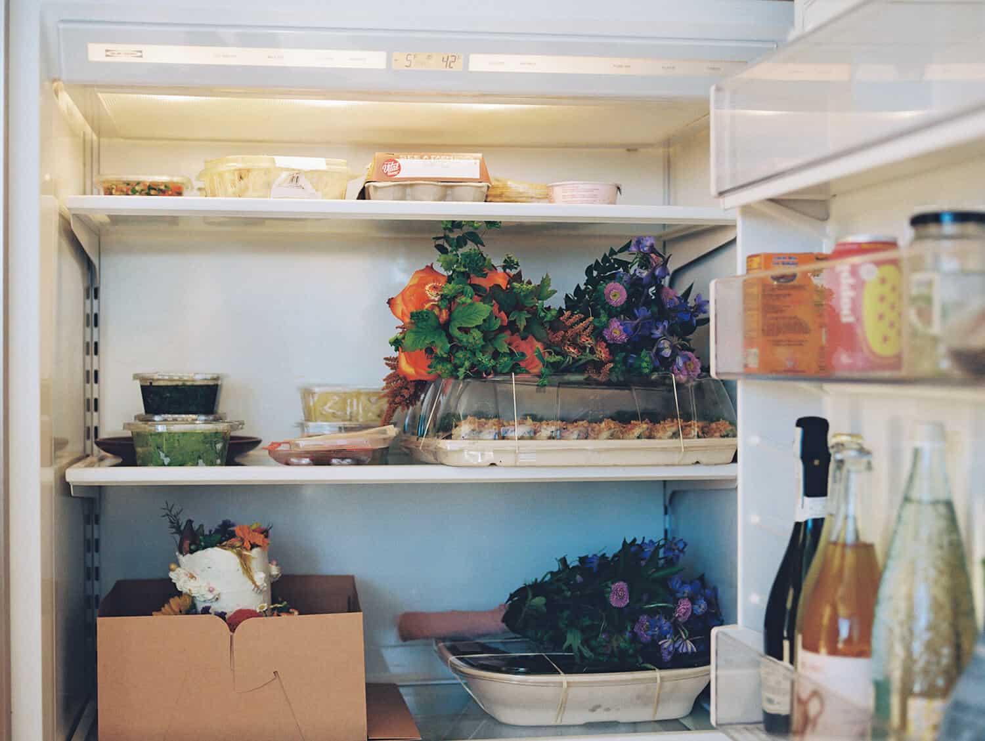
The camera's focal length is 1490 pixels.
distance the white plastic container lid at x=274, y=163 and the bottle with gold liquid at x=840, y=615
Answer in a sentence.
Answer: Measured in 3D, the distance from the white plastic container lid at x=274, y=163 to the bottle with gold liquid at x=840, y=615 is 81 centimeters.
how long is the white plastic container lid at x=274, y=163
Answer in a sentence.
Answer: End to end, the white plastic container lid at x=274, y=163 spans about 16 centimeters.
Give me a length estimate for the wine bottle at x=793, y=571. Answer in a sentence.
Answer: Physically, the wine bottle at x=793, y=571 is about 31 centimeters in length.
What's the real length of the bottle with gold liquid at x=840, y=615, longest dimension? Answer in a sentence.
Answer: The real-world length of the bottle with gold liquid at x=840, y=615 comes to approximately 27 centimeters.
